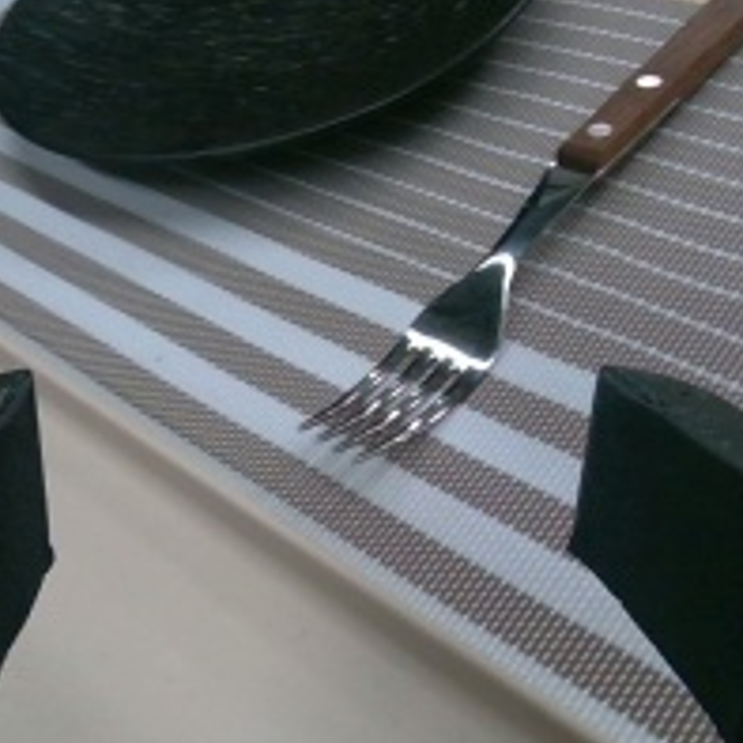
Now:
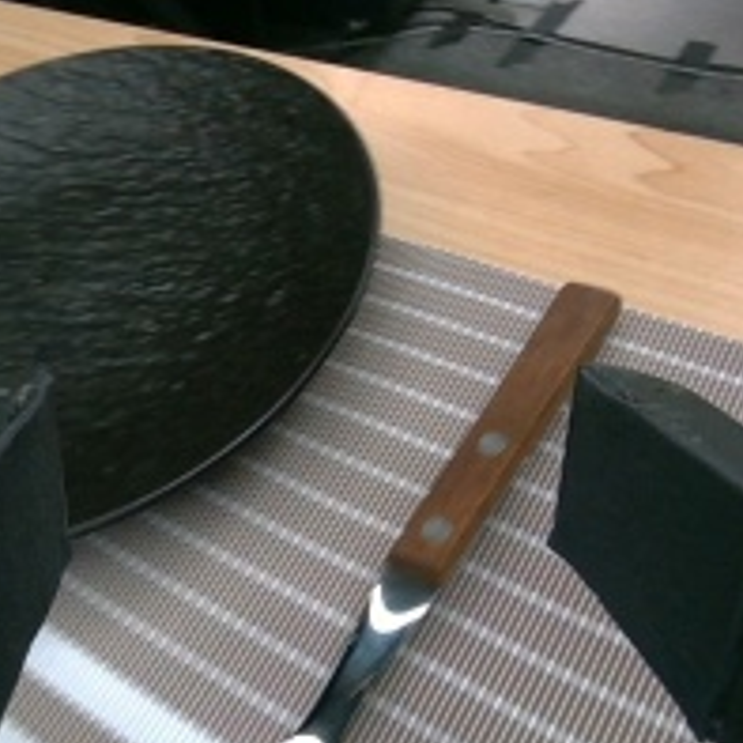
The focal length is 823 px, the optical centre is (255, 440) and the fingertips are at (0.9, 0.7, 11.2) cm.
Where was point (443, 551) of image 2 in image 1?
[603, 147]
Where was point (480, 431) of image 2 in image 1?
[641, 74]
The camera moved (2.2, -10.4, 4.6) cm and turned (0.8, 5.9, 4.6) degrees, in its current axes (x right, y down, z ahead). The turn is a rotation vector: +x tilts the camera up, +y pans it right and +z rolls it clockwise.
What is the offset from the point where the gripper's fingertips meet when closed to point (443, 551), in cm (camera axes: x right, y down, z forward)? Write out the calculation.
Match in image 1: (603, 147)
Lens distortion: small
Without the rotation = (603, 147) rotated by (-0.8, -5.9, -4.6) degrees = (483, 147)
Parallax in y = 147 - 551 = -404 px
Pixels from centre = 147 - 440 = -293 px
Depth = (focal length * move down - pixels from centre * move ahead) / parallax = (823 * (-10.4) - (-293) * 4.6) / (-404) = (-8559.2 - (-1347.8)) / (-404) = -7211.4 / (-404) = 17.8 cm
Right of the camera = (x - centre x) * depth / focal length = (443 - 255) * 17.8 / 823 = 4.1 cm
Down from the camera = (y - centre y) * depth / focal length = (551 - 440) * 17.8 / 823 = 2.4 cm
From the fingertips = (right, down, depth) - fingertips = (4.1, 2.4, 17.8) - (0.9, 0.7, 11.2) = (3.2, 1.7, 6.6) cm
Is that point where the fingertips would close? no
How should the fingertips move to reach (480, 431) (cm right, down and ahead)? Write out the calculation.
Match in image 1: (641, 74)
Lens distortion: small
Without the rotation = (641, 74) rotated by (-0.8, -5.9, -4.6) degrees = (512, 77)
Parallax in y = 77 - 431 = -354 px
Pixels from centre = 77 - 440 = -363 px
Depth = (focal length * move down - pixels from centre * move ahead) / parallax = (823 * (-10.4) - (-363) * 4.6) / (-354) = (-8559.2 - (-1669.8)) / (-354) = -6889.4 / (-354) = 19.5 cm
Right of the camera = (x - centre x) * depth / focal length = (480 - 255) * 19.5 / 823 = 5.3 cm
Down from the camera = (y - centre y) * depth / focal length = (431 - 440) * 19.5 / 823 = -0.2 cm
From the fingertips = (right, down, depth) - fingertips = (5.3, -0.2, 19.5) - (0.9, 0.7, 11.2) = (4.4, -0.9, 8.3) cm
Is that point where the fingertips would close? no
